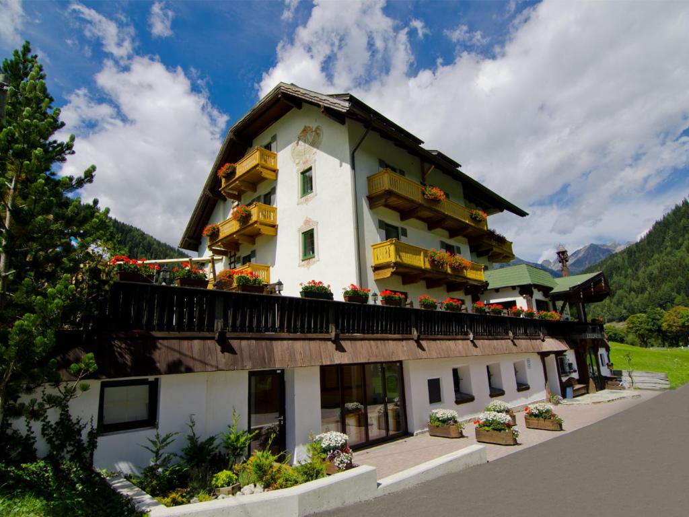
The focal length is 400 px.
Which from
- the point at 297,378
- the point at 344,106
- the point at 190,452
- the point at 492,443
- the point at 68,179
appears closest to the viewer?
the point at 68,179

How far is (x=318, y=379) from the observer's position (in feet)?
41.2

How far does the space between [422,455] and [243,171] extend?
18727mm

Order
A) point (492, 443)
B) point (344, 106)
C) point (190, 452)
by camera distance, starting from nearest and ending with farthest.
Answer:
point (190, 452) → point (492, 443) → point (344, 106)

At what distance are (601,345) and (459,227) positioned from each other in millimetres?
18171

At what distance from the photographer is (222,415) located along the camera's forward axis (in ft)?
33.6

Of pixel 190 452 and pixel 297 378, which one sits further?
pixel 297 378

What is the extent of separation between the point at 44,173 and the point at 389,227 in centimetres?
1672

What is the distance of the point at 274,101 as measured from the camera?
77.0ft

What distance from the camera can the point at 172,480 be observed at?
329 inches

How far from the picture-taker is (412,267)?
2012cm

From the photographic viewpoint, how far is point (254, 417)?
11.2m

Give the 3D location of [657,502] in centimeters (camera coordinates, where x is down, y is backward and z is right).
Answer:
(467, -764, 599)

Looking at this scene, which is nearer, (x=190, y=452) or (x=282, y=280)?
(x=190, y=452)

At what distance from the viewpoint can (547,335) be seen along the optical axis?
26875 mm

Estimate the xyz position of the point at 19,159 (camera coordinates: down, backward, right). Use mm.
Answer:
(-1684, -6820, -5558)

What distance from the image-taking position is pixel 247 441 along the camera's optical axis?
9.83 m

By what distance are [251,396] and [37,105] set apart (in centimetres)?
834

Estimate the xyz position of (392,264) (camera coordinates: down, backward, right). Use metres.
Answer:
(0.31, -19.23, 2.32)

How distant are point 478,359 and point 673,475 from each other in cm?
1097

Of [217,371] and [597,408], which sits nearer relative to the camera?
[217,371]

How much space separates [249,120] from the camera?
25344 mm

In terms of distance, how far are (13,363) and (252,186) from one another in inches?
811
